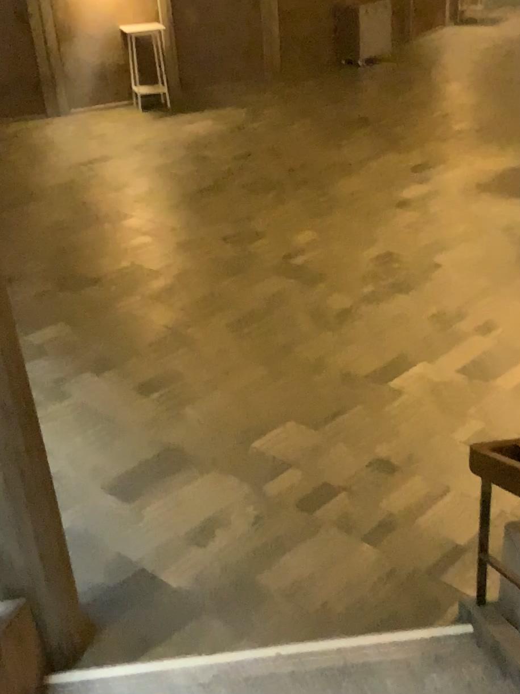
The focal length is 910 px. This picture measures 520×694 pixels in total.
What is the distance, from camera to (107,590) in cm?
474

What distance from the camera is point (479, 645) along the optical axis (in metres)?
3.86

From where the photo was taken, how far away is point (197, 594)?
15.3 feet

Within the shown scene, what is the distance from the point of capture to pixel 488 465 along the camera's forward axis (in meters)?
3.56

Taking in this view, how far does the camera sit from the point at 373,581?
462cm
